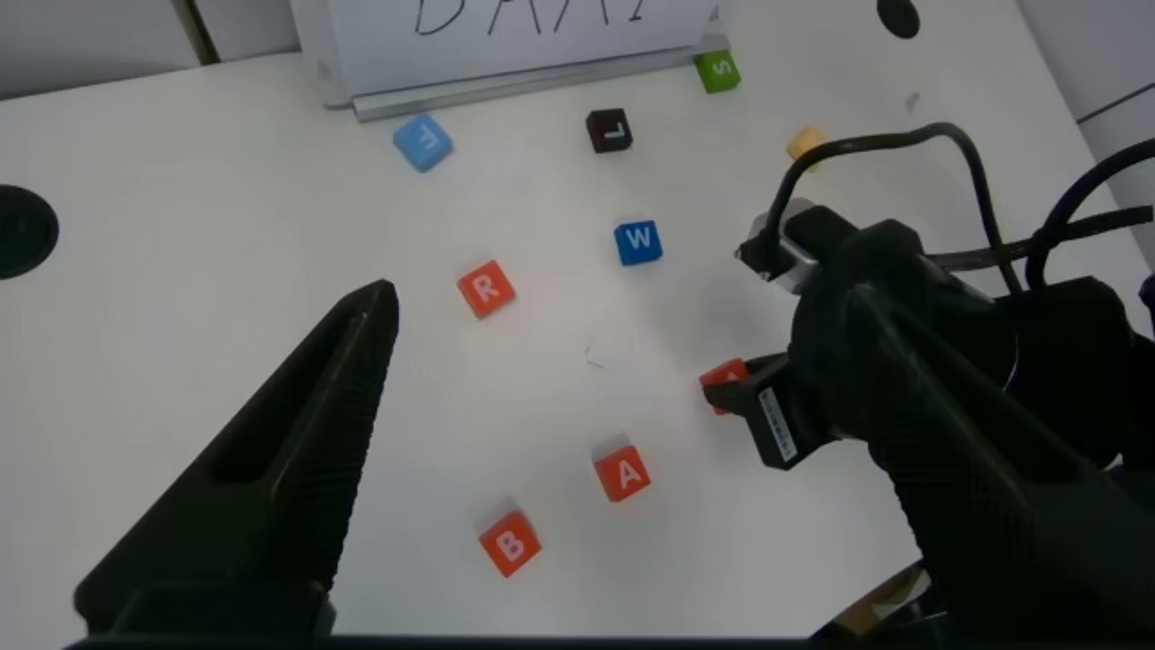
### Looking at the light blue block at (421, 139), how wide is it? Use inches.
I'd put it at 1.3in.

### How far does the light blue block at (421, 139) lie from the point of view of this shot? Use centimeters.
41.2cm, roughly.

